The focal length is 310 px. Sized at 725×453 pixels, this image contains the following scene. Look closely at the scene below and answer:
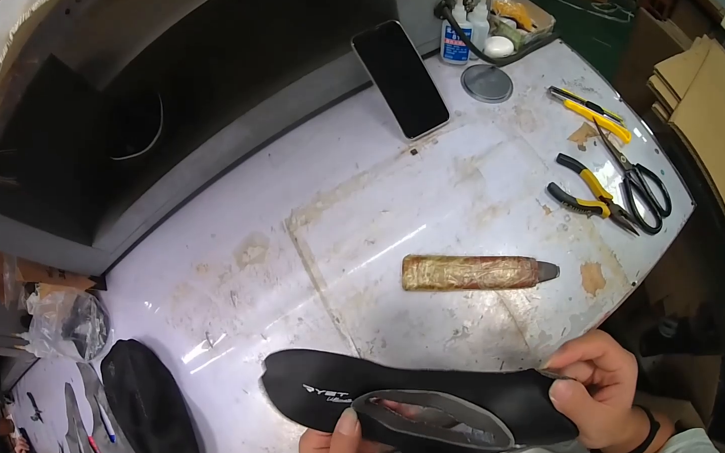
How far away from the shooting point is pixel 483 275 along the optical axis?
321mm

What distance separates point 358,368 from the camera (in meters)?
0.21

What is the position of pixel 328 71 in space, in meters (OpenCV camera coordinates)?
(-0.044, -0.209, 0.379)

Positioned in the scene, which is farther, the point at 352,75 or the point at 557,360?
the point at 352,75

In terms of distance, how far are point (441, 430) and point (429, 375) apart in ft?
0.22

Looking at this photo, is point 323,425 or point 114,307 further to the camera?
point 114,307

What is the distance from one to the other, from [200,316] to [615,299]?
0.57m

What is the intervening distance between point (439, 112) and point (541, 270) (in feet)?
0.80

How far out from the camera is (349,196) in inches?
15.99

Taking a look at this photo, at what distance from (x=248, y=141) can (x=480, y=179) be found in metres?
0.32

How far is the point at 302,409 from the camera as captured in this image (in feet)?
0.70

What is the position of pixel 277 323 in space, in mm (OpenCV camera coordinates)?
(-107, 123, 369)

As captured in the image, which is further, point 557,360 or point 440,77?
point 440,77

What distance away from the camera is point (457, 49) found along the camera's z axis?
0.41 m

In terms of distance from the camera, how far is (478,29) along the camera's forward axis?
37.4 cm

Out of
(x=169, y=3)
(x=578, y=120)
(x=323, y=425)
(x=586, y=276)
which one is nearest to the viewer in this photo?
(x=323, y=425)

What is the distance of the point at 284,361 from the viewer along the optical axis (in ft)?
0.69

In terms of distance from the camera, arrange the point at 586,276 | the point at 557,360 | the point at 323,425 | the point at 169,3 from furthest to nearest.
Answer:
the point at 169,3, the point at 586,276, the point at 323,425, the point at 557,360

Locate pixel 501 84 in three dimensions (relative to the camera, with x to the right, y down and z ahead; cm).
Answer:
(21.8, -22.1, 41.0)

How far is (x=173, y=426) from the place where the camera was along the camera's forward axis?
11.82 inches

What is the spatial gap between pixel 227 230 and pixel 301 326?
0.599 ft

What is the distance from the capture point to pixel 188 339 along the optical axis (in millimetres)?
387

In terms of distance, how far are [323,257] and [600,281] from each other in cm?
36.1
